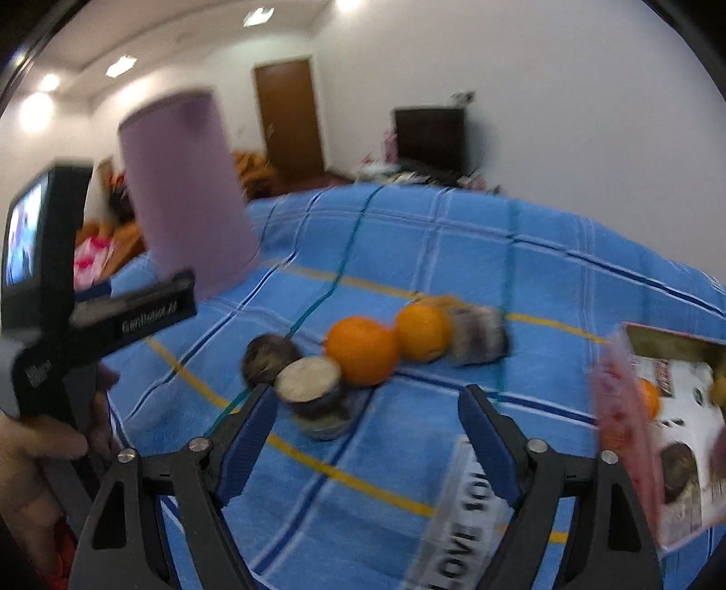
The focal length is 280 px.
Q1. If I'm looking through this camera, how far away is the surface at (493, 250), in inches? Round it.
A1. 9 in.

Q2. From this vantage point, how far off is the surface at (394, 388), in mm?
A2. 170 mm.

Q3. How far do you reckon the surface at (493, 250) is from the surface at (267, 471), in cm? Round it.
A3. 25 cm.

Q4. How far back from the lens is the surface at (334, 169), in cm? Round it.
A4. 382 cm.

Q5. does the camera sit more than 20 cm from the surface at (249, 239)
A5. Yes.

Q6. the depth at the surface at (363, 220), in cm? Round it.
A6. 28 cm.

